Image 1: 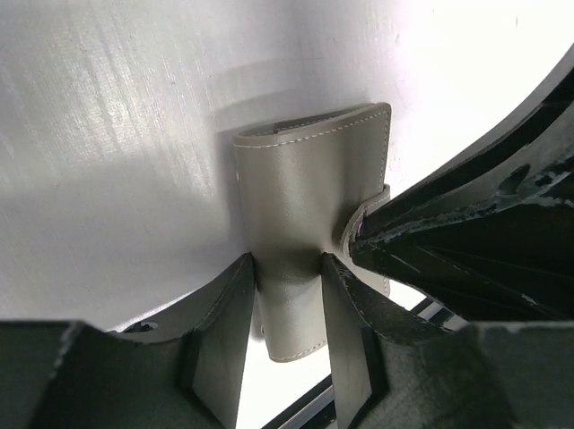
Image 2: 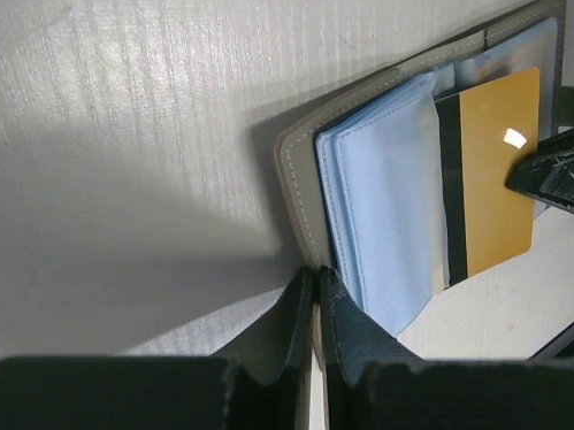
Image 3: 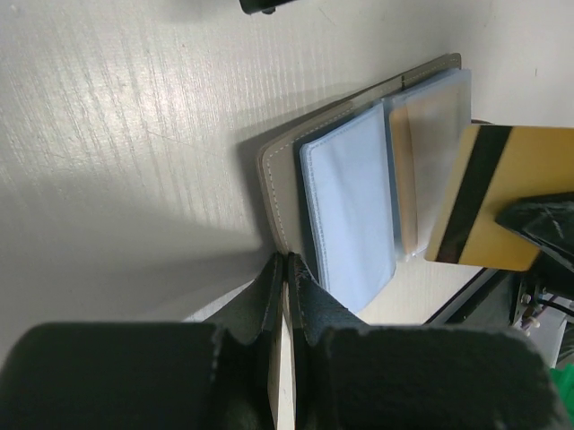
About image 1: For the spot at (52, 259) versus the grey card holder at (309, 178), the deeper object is the grey card holder at (309, 178).
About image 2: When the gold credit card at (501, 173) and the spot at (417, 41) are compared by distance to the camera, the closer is the spot at (417, 41).
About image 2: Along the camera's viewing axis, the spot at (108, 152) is 10.7cm out.
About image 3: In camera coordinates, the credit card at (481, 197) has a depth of 16.8cm.
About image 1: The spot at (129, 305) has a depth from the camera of 12.5cm.
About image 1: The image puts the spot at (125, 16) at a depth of 9.5cm.
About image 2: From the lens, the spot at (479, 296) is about 22.9cm away.
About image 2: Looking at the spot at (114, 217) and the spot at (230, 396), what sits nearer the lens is the spot at (230, 396).
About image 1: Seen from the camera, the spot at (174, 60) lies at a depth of 10.5cm.
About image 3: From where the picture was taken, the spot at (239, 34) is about 11.5cm away.
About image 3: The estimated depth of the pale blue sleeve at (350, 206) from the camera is 15.3cm.
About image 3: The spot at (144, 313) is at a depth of 11.8cm.
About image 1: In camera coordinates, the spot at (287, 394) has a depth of 19.5cm.
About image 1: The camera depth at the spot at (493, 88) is 18.6cm.
